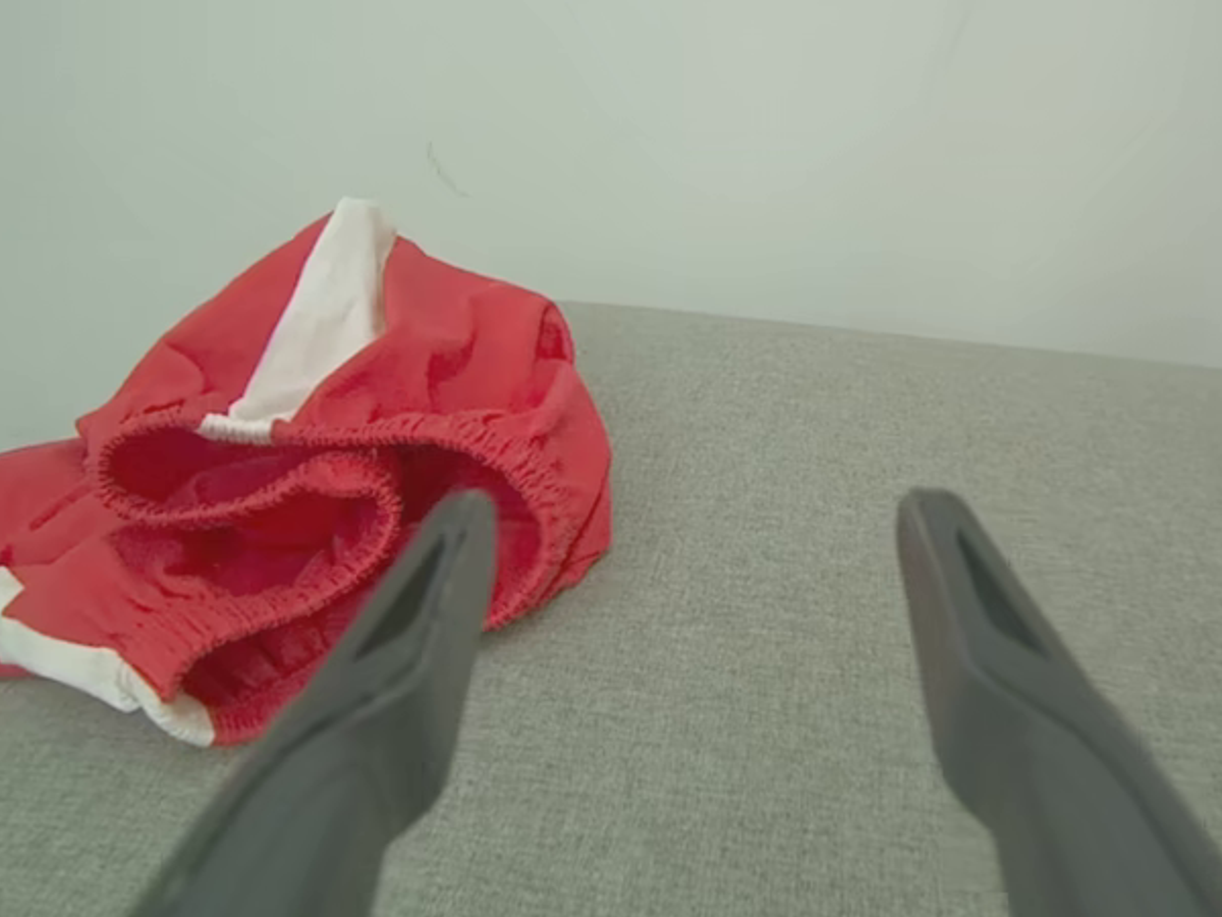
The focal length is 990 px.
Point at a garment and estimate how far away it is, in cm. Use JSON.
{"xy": [143, 561], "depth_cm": 24.7}
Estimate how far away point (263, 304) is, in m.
0.315
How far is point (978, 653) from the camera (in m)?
0.087
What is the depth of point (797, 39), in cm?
56.9
